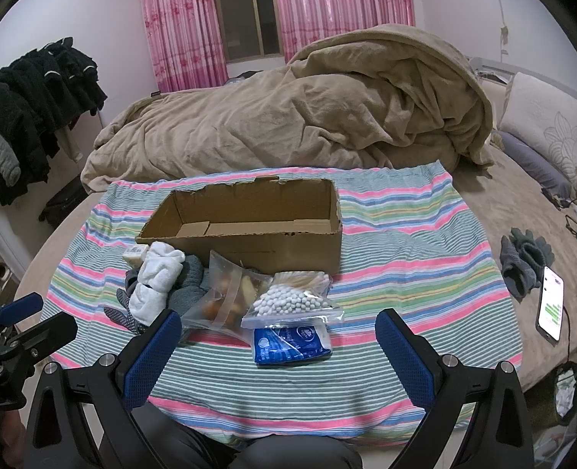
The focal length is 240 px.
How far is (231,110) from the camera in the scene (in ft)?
1.656

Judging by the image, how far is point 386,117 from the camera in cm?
42.4

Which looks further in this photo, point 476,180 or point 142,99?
point 142,99

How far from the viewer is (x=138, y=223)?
41.6 cm

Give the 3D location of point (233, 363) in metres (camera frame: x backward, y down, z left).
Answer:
(-0.205, 0.129, 0.054)

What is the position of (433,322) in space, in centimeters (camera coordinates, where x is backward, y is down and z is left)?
(-23.0, 10.2, -17.5)

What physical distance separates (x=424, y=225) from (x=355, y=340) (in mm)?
252

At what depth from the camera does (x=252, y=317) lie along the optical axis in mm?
202

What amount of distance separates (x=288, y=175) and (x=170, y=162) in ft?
1.020

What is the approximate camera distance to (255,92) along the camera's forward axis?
0.577 metres

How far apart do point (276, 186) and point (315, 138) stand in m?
0.176

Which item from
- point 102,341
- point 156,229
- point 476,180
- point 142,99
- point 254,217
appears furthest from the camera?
point 142,99

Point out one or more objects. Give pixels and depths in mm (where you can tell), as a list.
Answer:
- blue packet [289,341]: 205 mm
- heaped brown duvet [301,125]: 443 mm
- striped blanket [416,266]: 274 mm
- white rolled cloth [155,286]: 211 mm
- empty open cardboard box [251,236]: 237 mm
- phone [552,303]

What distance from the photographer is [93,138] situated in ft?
4.205

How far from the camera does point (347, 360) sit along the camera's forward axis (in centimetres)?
20.3

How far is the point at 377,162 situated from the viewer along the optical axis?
478mm

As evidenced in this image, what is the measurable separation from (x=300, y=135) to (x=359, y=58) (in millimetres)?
221

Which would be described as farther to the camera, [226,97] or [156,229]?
[226,97]
